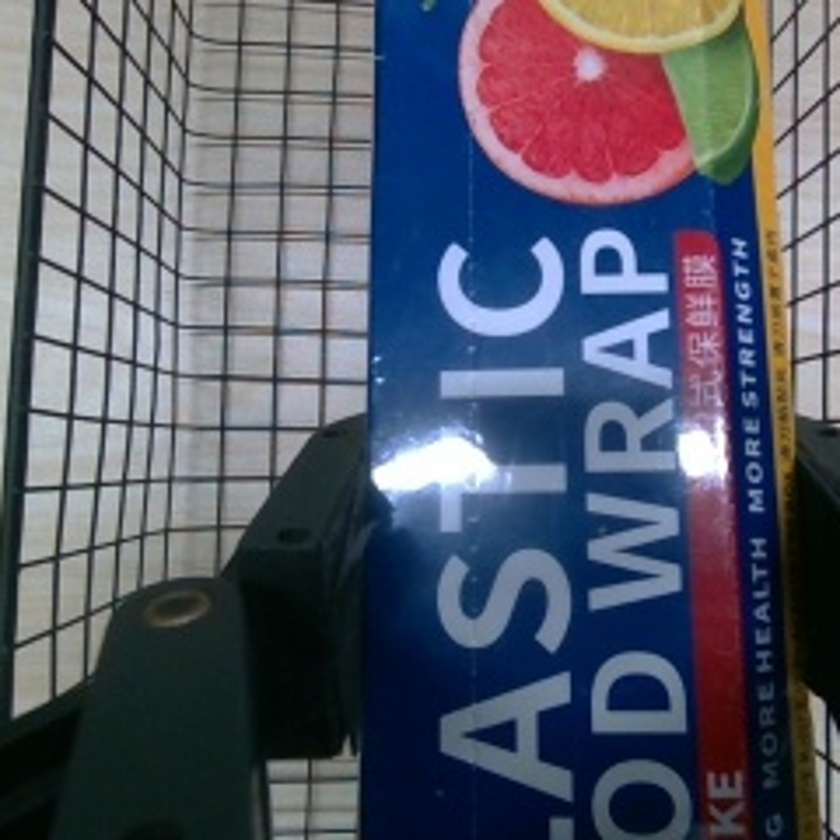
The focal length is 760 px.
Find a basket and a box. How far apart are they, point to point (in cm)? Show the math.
Basket: at (187, 341), depth ≈ 20.2 cm
Box: at (586, 701), depth ≈ 6.9 cm
Difference across the image ≈ 10.2 cm
Depth difference = 20.2 - 6.9 = 13.3 cm
Straight-line distance = √(difference across the image² + depth difference²) = √(10.2² + 13.3²) = 16.8 cm
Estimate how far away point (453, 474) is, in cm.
7.3
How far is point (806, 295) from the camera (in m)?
0.199
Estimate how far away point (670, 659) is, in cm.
7.0
